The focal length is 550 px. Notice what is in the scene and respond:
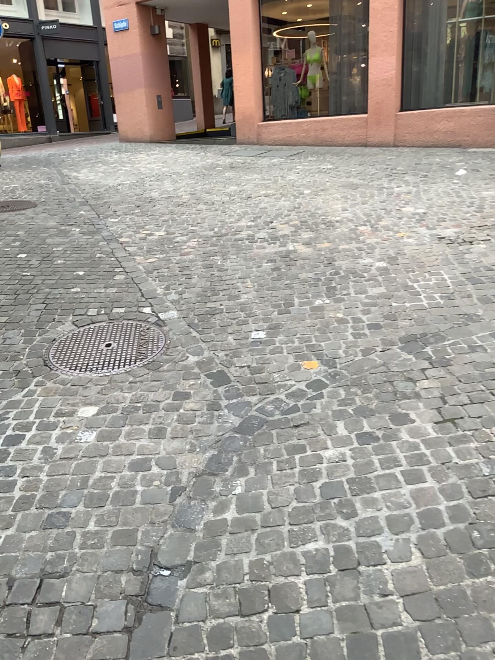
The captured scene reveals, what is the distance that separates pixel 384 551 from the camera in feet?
5.79

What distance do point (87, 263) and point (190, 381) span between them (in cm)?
225

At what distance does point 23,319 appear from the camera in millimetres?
3703

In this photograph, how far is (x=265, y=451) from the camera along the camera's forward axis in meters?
2.34

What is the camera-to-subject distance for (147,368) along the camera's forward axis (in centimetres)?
308

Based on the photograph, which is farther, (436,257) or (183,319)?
(436,257)

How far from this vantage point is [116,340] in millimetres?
3422

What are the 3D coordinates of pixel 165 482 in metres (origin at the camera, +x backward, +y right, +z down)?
(-2.23, -0.33, 0.65)

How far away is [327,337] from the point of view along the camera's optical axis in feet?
10.7

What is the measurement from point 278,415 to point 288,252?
2.32 meters

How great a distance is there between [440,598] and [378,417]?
3.03ft

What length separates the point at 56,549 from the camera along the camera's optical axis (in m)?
1.92

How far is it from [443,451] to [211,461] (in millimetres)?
939

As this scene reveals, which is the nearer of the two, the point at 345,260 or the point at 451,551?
the point at 451,551

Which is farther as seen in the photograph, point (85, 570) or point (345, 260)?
point (345, 260)

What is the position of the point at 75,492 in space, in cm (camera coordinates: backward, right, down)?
(-218, -68, 67)

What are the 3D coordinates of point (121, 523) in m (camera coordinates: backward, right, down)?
(-2.02, -0.46, 0.74)

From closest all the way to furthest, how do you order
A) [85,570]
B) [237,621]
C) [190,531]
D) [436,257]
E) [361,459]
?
[237,621], [85,570], [190,531], [361,459], [436,257]

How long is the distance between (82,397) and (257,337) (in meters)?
1.08

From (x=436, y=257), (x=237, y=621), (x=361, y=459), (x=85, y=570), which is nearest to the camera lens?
(x=237, y=621)

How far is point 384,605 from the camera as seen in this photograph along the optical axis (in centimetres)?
160

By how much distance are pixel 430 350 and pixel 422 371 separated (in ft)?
0.80

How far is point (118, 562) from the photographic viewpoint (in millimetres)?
1859
